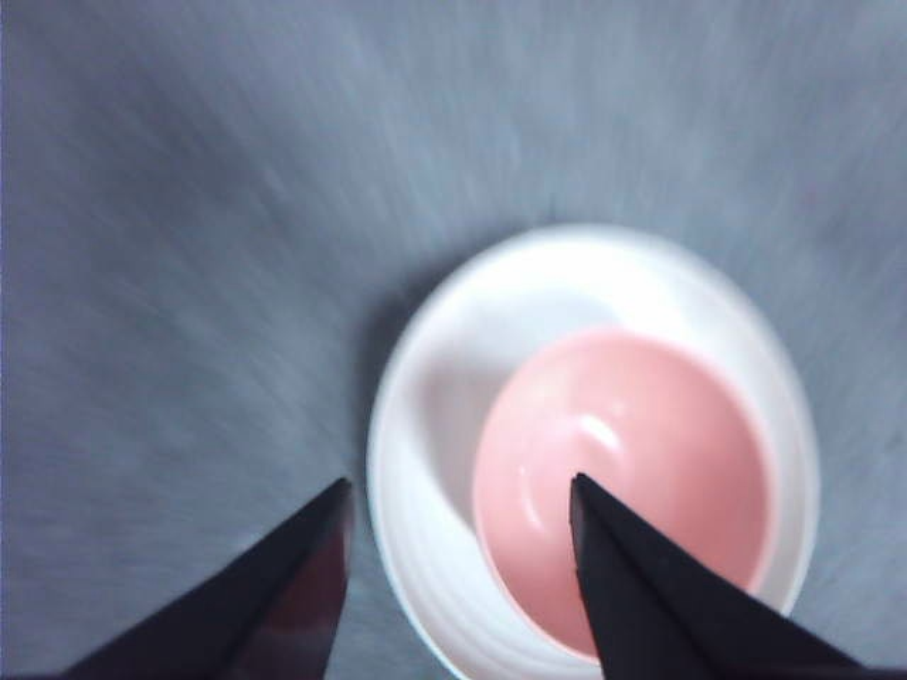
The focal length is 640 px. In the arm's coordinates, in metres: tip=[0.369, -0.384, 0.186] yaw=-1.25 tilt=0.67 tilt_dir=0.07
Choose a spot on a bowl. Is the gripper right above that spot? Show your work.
Bowl: at (638, 454)
Spot straight below the gripper: (399, 514)
Offset right in the picture ≈ 0.109 m
Offset up in the picture ≈ 0.026 m
Picture right, in the arm's axes = (cos(yaw), sin(yaw)) = (cos(-1.25), sin(-1.25)) = (0.315, -0.949)
Picture up, in the arm's axes = (-sin(yaw), cos(yaw)) = (0.949, 0.315)
Move = offset right × picture right + offset up × picture up = 0.109 × (0.315, -0.949) + 0.026 × (0.949, 0.315) = (0.059, -0.095) m
Target = tip + move = (0.369, -0.384) + (0.059, -0.095) = (0.428, -0.479) m
Length of the move = √(0.059² + (-0.095)²) = 0.112 m
Lined up (within 0.02 m)? 0.112 ≥ 0.02, so no
